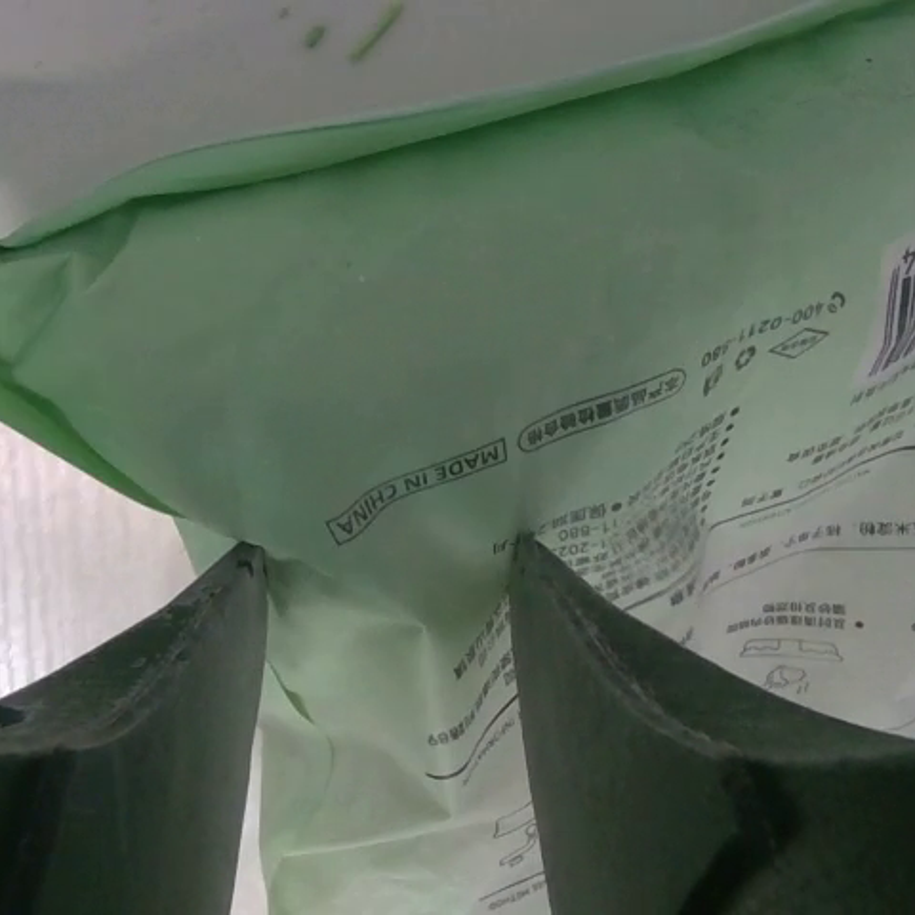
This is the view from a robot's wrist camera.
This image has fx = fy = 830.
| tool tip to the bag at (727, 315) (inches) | 2.9 |
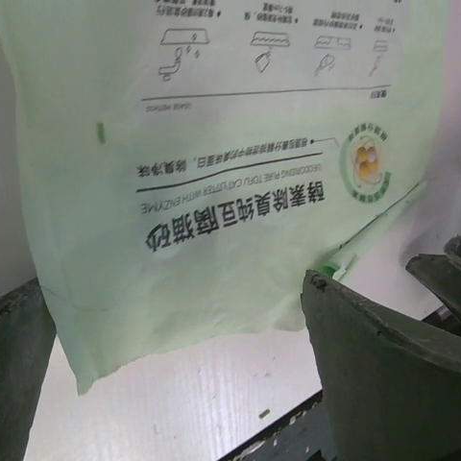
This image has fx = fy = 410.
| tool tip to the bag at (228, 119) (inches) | 3.0 |
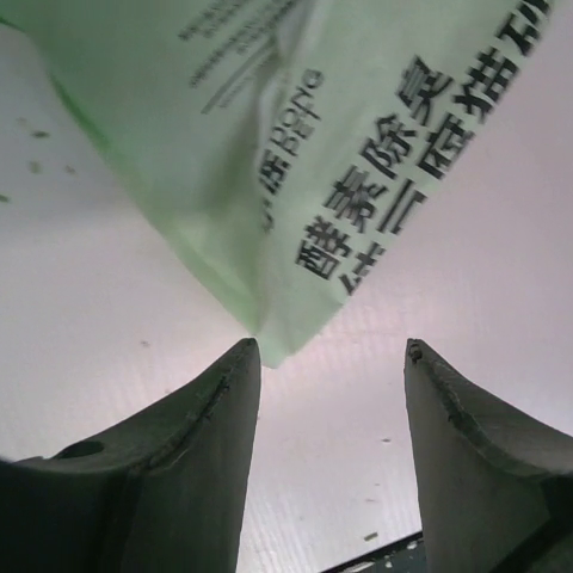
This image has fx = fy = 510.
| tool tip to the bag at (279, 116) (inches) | 4.3 |
